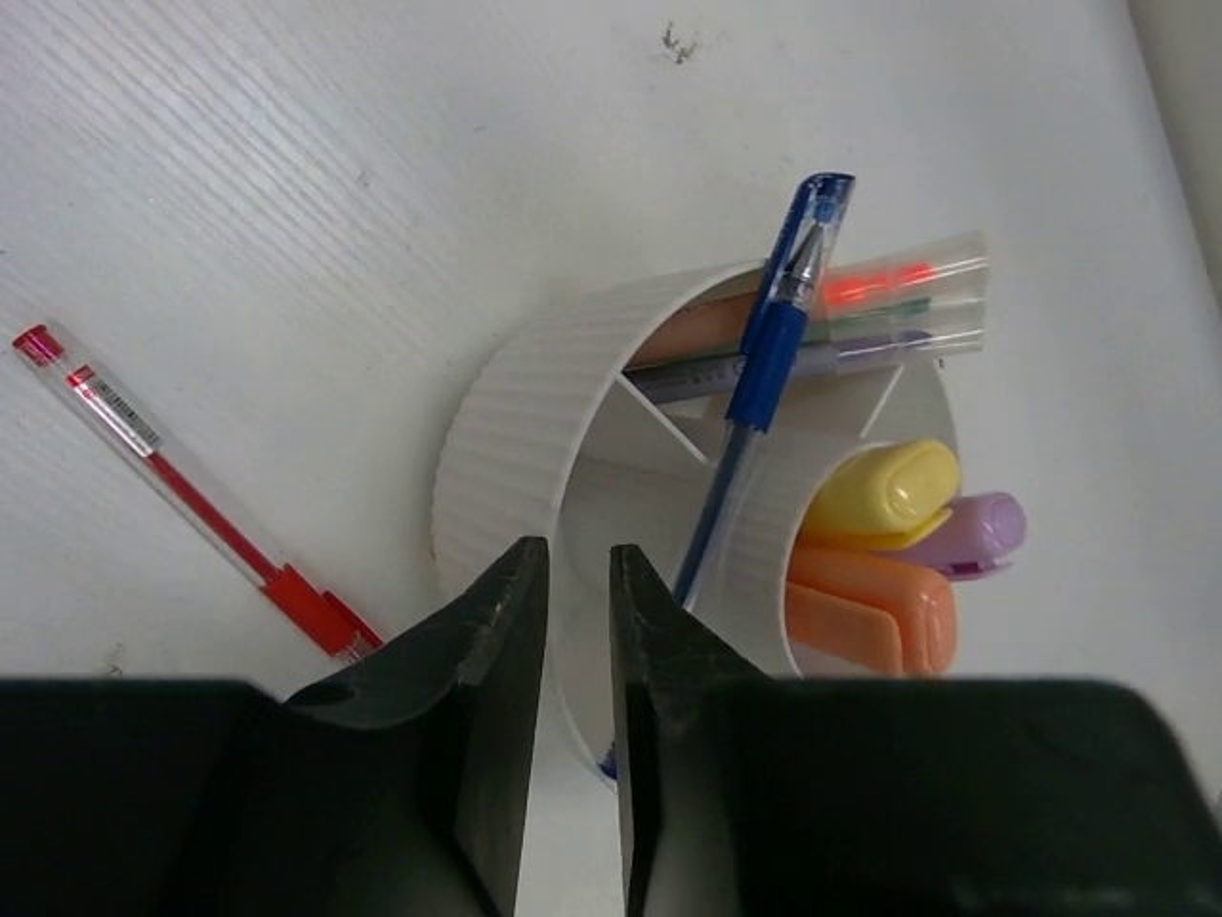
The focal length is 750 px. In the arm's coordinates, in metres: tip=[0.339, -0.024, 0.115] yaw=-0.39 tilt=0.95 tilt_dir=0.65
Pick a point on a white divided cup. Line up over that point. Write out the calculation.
White divided cup: pixel (558, 453)
Spot straight below the gripper: (472, 520)
Error right in the image ≈ 0.001 m
Error up in the image ≈ 0.020 m
Image right, in the arm's axes = (cos(yaw), sin(yaw)) = (cos(-0.39), sin(-0.39)) = (0.925, -0.380)
Image up, in the arm's axes = (-sin(yaw), cos(yaw)) = (0.380, 0.925)
Move = error right × image right + error up × image up = 0.001 × (0.925, -0.380) + 0.020 × (0.380, 0.925) = (0.009, 0.018) m
Goal = tip + move = (0.339, -0.024) + (0.009, 0.018) = (0.348, -0.006) m
Distance to move = √(0.009² + 0.018²) = 0.02012 m
Already lined up (within 0.02 m)? 0.02012 ≥ 0.02, so no
